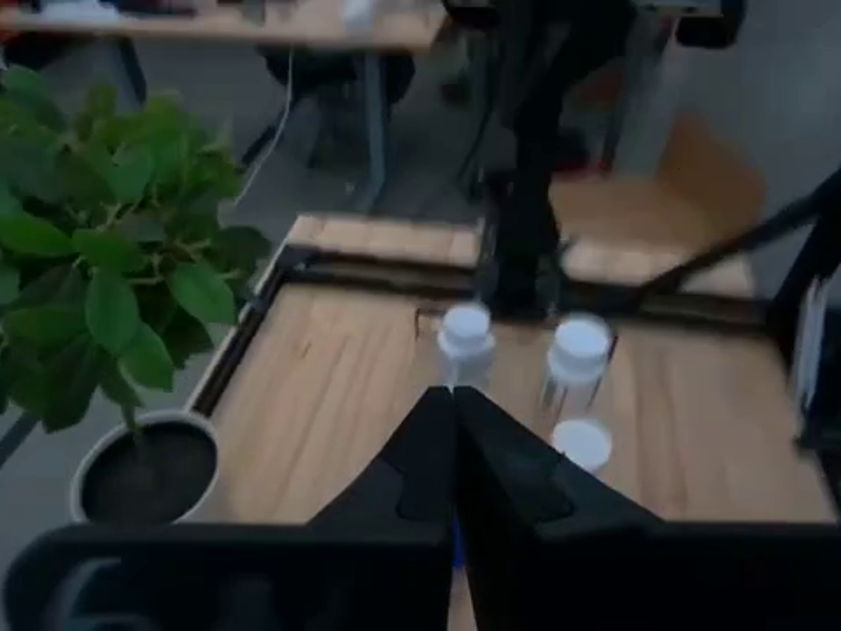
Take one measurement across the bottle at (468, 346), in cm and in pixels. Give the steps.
Physical span ≈ 4.9 cm
Opposite edges: (438, 346), (493, 346)
Apparent span = 493 - 438 = 55 px
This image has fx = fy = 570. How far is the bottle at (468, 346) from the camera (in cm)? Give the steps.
Depth = focal length · physical span / apparent span = 570 · 4.9 / 55 = 50.8 cm
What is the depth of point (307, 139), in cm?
331.6
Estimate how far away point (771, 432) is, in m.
0.68
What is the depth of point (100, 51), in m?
2.97
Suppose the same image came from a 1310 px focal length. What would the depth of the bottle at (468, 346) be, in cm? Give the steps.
Depth = focal length · physical span / apparent span = 1310 · 4.9 / 55 = 116.7 cm
